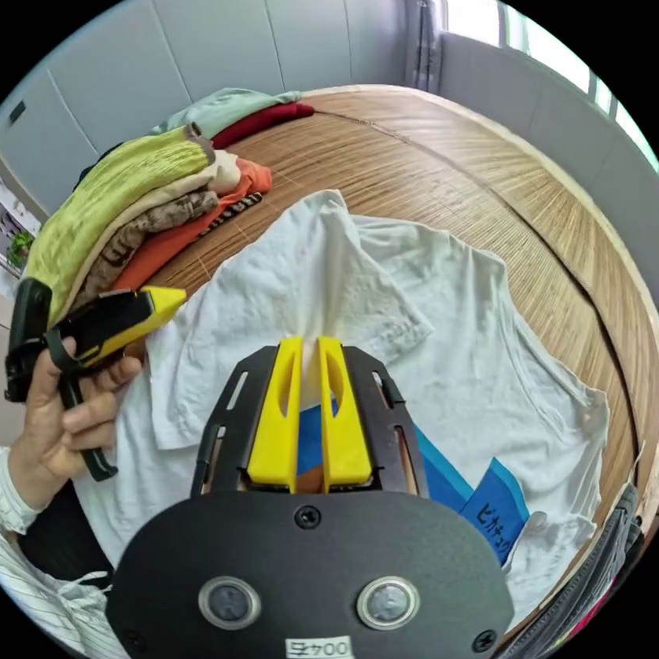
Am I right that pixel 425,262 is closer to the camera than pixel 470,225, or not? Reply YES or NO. YES
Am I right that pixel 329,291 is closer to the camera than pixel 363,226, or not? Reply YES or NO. YES
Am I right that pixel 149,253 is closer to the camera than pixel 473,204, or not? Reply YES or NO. YES
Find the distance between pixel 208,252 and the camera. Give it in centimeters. 23.2cm
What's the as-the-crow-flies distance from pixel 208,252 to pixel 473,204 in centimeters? 37.1cm
